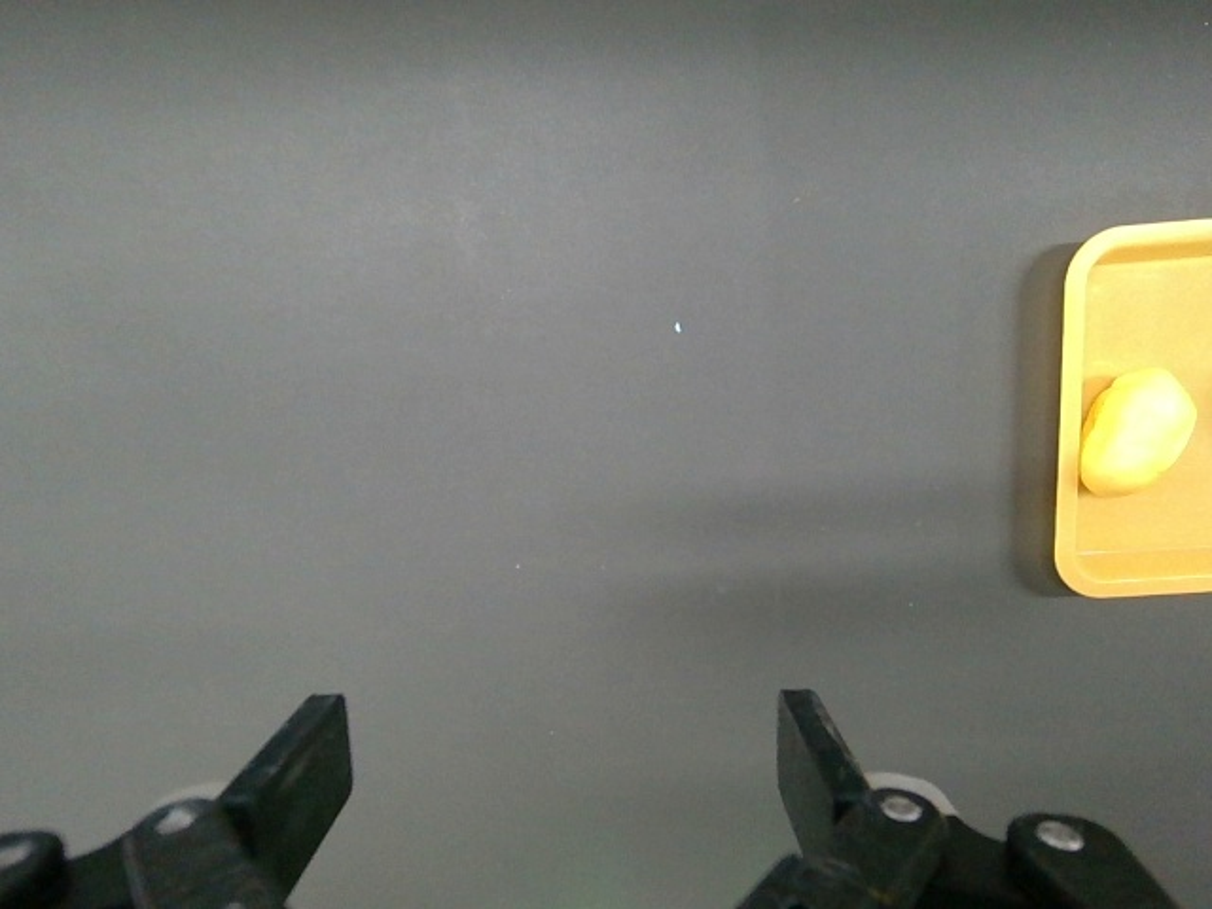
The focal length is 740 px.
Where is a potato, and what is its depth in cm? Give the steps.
Position in the image: (1137, 428)
Edges: (1096, 398), (1168, 470)
Apparent size = sqrt((1168 - 1096)^2 + (470 - 398)^2) = 102 px
Physical size ≈ 6.7 cm
Distance = focal length * physical size / apparent size = 740 * 6.7 / 102 = 48.6 cm
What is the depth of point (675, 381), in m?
0.54
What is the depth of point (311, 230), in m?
0.53
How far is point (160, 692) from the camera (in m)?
0.60
